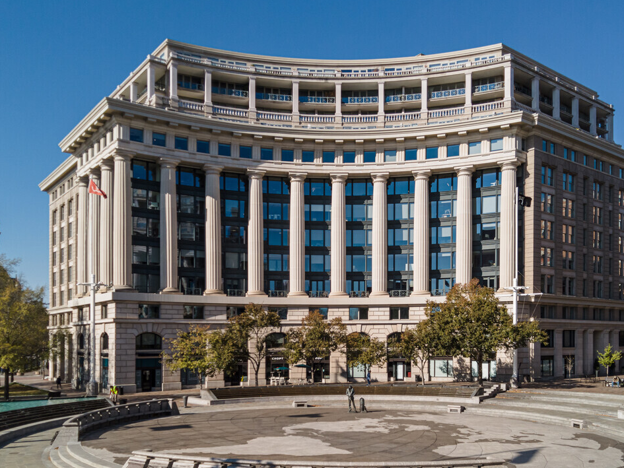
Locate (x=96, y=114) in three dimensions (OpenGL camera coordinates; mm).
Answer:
(-24117, 13385, -67953)

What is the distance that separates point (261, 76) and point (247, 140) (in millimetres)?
9120

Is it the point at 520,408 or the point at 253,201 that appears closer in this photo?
the point at 520,408

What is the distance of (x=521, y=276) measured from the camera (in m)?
68.1

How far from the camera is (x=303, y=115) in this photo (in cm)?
7527

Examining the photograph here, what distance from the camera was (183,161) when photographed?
6910 centimetres

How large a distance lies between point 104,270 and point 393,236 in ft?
111

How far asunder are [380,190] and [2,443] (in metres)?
50.9

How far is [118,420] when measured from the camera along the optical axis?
3925 centimetres

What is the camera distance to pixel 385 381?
227 feet

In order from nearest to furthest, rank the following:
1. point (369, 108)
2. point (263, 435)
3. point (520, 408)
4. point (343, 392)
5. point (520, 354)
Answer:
point (263, 435), point (520, 408), point (343, 392), point (520, 354), point (369, 108)

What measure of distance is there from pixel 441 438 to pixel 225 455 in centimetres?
1191

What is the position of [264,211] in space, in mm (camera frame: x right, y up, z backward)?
(-5842, 2783, -74090)

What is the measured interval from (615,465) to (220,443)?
18591 millimetres

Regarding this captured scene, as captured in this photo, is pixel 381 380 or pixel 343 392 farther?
pixel 381 380

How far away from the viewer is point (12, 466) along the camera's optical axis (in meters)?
26.1

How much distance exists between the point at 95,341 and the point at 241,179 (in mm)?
24896

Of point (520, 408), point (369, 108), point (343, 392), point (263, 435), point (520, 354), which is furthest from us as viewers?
point (369, 108)

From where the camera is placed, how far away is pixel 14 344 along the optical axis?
6026cm

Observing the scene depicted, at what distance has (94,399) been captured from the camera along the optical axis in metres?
47.2

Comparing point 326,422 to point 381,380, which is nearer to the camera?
point 326,422

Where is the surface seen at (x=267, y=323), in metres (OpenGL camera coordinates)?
(-4.47, -9.05, -60.99)

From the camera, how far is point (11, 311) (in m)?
61.6
